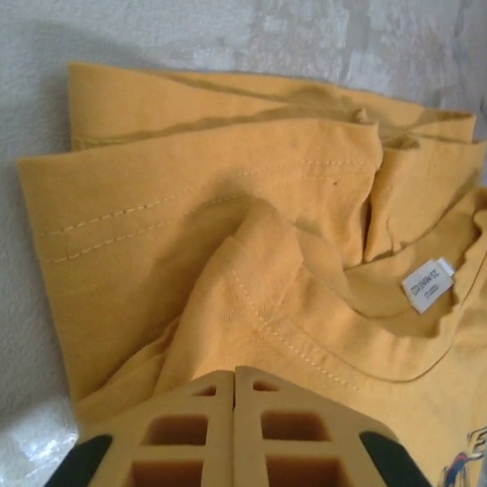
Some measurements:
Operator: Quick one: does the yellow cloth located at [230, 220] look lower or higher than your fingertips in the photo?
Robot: Higher
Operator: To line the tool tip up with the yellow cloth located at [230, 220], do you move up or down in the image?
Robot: Up
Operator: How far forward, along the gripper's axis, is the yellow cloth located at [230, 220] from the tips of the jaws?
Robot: 0.038 metres
